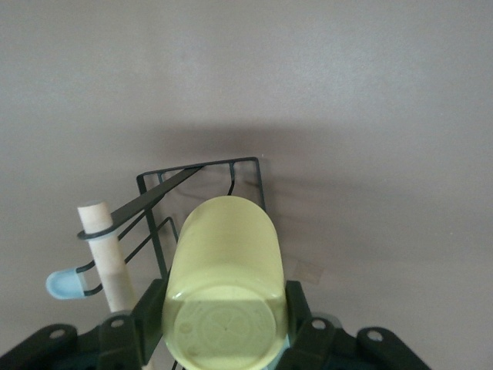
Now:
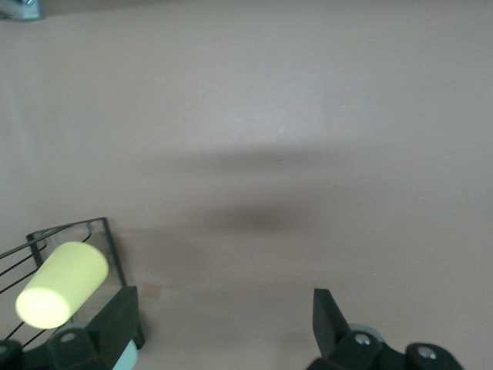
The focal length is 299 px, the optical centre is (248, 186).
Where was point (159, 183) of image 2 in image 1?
[355, 109]
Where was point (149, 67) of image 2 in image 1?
out of view
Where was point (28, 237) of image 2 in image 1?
[138, 181]
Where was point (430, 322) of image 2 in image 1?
out of view
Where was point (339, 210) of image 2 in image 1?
out of view
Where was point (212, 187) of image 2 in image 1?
[443, 120]
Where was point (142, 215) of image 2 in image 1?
[316, 158]
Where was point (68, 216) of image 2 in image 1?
[200, 153]
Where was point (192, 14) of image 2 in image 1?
out of view
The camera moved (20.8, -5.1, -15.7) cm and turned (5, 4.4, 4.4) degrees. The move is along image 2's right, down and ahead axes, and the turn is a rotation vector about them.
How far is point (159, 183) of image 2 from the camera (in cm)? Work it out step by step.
Match in image 1: (355, 109)
Lens distortion: small
Without the rotation = (355, 109) rotated by (-5, -4.4, -4.4) degrees = (323, 131)
Disparity in x = 323 - 159 = 164 px
Pixels from centre = 323 - 248 = 75 px
Depth = (focal length · move right - pixels from centre · move ahead) / disparity = (299 · 20.8 - 75 · (-15.7)) / 164 = (6219.2 - (-1177.5)) / 164 = 7396.7 / 164 = 45.1 cm
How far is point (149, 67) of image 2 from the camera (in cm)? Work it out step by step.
Match in image 1: out of view, so can't triangulate
Estimated depth ≈ 42.3 cm
